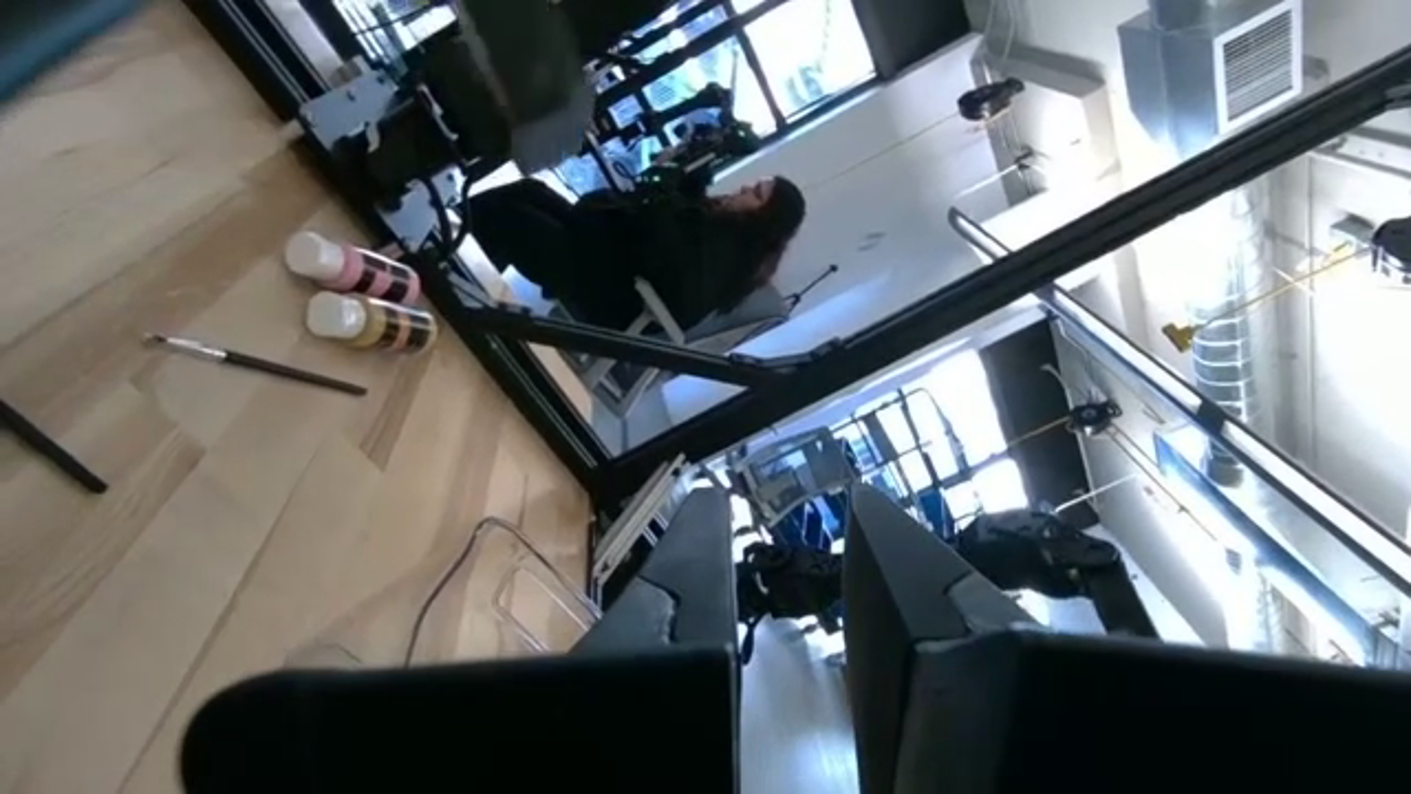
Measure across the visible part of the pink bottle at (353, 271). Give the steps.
Actual span ~ 9.8 cm
Opposite edges: (285, 249), (419, 293)
Span in the image = sqrt((419 - 285)**2 + (293 - 249)**2) = 141 px
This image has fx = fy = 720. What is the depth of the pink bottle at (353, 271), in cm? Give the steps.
Depth = focal length * actual span / span in the image = 720 * 9.8 / 141 = 50.0 cm
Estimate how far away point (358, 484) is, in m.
0.415
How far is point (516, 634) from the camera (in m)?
0.495
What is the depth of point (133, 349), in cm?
31.5
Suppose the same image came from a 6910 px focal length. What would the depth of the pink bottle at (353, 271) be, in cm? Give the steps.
Depth = focal length * actual span / span in the image = 6910 * 9.8 / 141 = 480.3 cm
